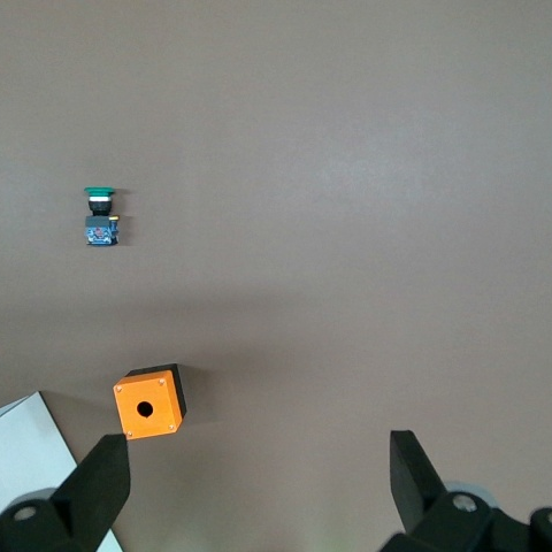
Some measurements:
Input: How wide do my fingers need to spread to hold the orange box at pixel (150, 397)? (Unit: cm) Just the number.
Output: 8.7
